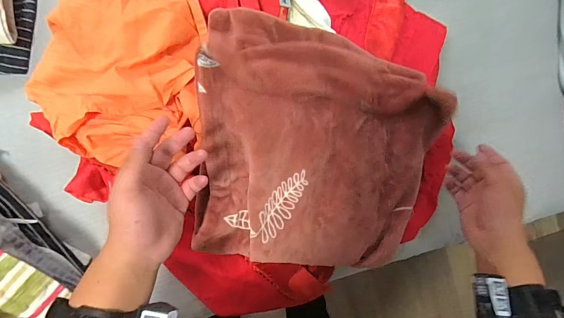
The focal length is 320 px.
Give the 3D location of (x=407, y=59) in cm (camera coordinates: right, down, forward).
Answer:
(24.3, -19.3, 60.7)

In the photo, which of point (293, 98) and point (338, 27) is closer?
point (293, 98)

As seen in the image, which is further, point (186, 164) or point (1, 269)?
point (1, 269)

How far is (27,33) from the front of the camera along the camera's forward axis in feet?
1.885

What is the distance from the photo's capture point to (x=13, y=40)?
552 mm

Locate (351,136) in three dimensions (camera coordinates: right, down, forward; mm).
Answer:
(115, -36, 522)

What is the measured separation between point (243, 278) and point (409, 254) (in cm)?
35.7

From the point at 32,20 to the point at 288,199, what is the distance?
1.779 ft

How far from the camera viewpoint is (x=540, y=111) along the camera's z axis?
2.164 ft

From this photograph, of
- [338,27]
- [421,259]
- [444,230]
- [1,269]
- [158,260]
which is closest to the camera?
[158,260]

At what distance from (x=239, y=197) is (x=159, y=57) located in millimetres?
237

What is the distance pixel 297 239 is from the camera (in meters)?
0.529

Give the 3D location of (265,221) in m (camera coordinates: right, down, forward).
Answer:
(-0.025, 0.099, 0.503)

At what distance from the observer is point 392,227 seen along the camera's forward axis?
1.860 ft

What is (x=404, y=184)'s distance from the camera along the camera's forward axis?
1.817 feet

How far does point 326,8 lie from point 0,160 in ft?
2.081

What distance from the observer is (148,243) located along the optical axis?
12.71 inches

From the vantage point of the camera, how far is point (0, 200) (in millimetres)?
541

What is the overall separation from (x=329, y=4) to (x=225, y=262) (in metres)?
0.494

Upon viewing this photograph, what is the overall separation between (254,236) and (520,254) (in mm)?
355

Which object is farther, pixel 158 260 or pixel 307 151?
pixel 307 151

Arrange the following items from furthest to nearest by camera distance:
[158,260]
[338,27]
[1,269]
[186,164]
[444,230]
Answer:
[444,230], [338,27], [1,269], [186,164], [158,260]

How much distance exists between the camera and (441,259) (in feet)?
3.773
